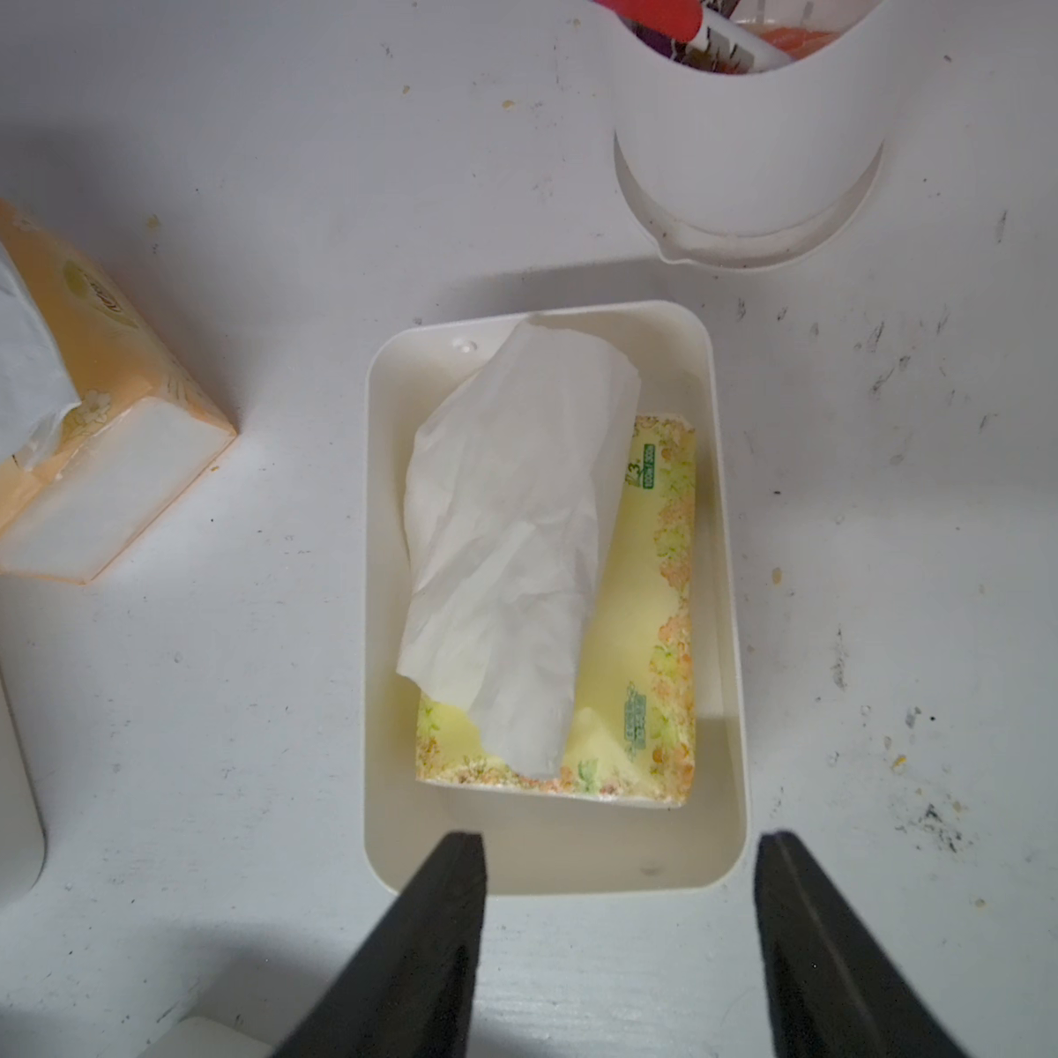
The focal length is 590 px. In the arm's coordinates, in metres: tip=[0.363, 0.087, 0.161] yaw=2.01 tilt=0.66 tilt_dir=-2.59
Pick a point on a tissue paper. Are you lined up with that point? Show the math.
Tissue paper: at (519, 457)
Where the gripper would land, going straight down: (640, 754)
Error right in the picture: about -0.038 m
Error up in the picture: about 0.088 m
Picture right, in the arm's axes = (cos(yaw), sin(yaw)) = (cos(2.01), sin(2.01)) = (-0.425, 0.905)
Picture up, in the arm's axes = (-sin(yaw), cos(yaw)) = (-0.905, -0.425)
Move = error right * picture right + error up * picture up = -0.038 * (-0.425, 0.905) + 0.088 * (-0.905, -0.425) = (-0.063, -0.072) m
Goal = tip + move = (0.363, 0.087) + (-0.063, -0.072) = (0.300, 0.015) m
Distance to move = sqrt((-0.063)^2 + (-0.072)^2) = 0.096 m
Lined up (within 0.02 m)? 0.096 >= 0.02, so no
